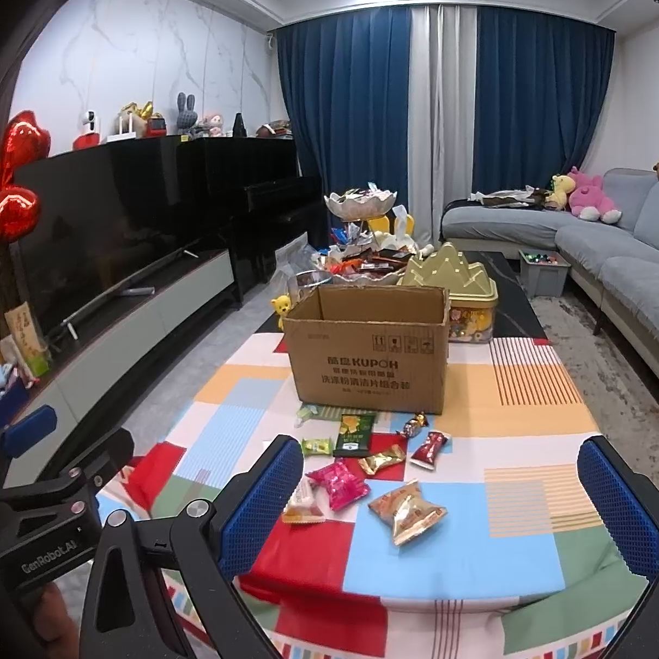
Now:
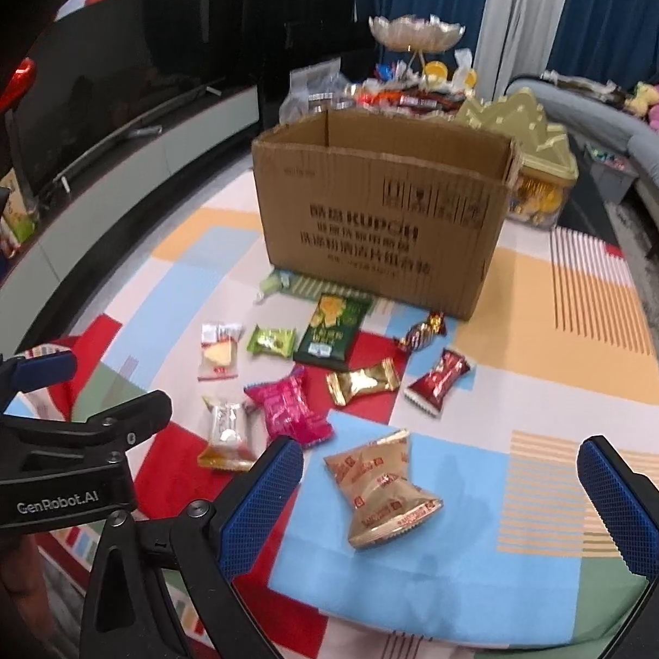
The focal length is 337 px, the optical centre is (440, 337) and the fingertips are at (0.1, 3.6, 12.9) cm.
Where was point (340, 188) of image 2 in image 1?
[346, 344]
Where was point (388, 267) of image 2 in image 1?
[383, 390]
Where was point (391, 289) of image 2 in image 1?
[387, 403]
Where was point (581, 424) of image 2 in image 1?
[532, 456]
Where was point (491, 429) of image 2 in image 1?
[470, 471]
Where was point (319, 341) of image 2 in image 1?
[349, 441]
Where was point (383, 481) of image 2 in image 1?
[407, 499]
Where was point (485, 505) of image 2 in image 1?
[477, 514]
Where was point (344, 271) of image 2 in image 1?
[354, 397]
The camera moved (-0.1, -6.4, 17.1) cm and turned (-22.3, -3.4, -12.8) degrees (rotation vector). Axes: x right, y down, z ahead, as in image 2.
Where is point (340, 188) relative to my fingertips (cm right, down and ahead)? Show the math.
Same point in image 1: (346, 344)
Lens distortion: too large to triangulate
Depth by eye ≈ 24.4 cm
Right of the camera ≈ -8.0 cm
Down from the camera ≈ -12.0 cm
From the fingertips = (right, down, depth) - fingertips = (-8.0, -12.0, 24.4) - (0.1, 3.6, 12.9) = (-8.1, -15.6, 11.5) cm
Would closing now pinch that exact spot? no
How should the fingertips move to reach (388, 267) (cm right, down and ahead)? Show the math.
Same point in image 1: (383, 390)
Lens distortion: too large to triangulate
Depth by eye ≈ 30.2 cm
Right of the camera ≈ -4.8 cm
Down from the camera ≈ -6.4 cm
From the fingertips = (right, down, depth) - fingertips = (-4.8, -6.4, 30.2) - (0.1, 3.6, 12.9) = (-4.9, -10.0, 17.3) cm
Would closing now pinch that exact spot? no
